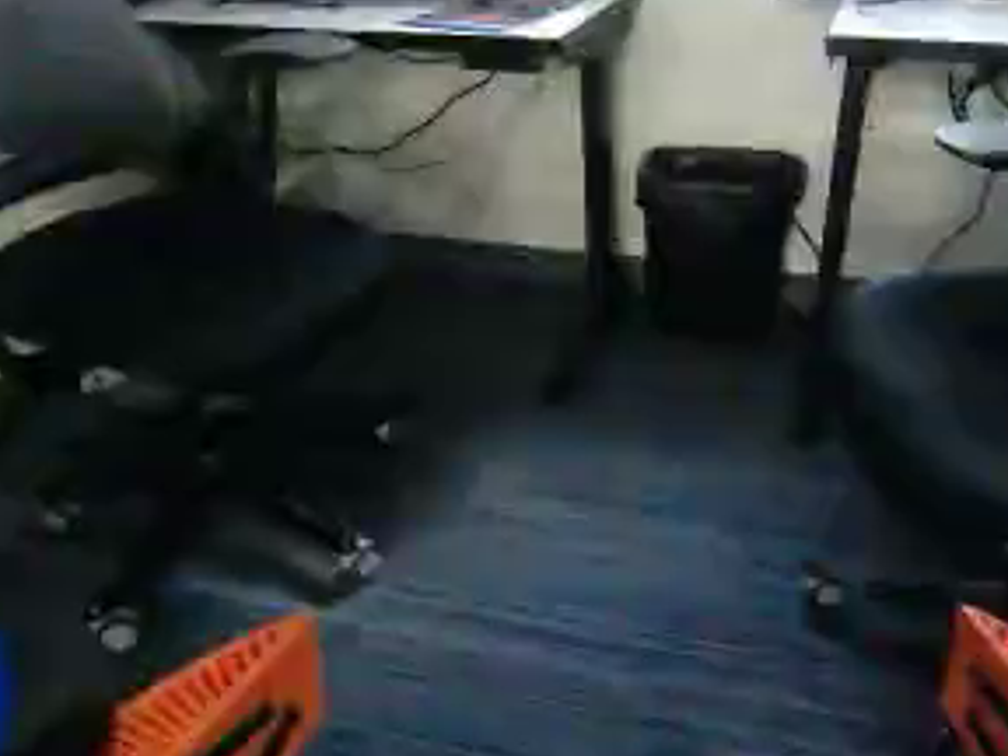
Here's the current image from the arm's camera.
how wide would u say the black bin is From the image, the width of the black bin is estimated at 1.0 feet.
How long would the black bin be if I held it up to a ruler? Along its longest axis, the black bin measures 1.4 feet.
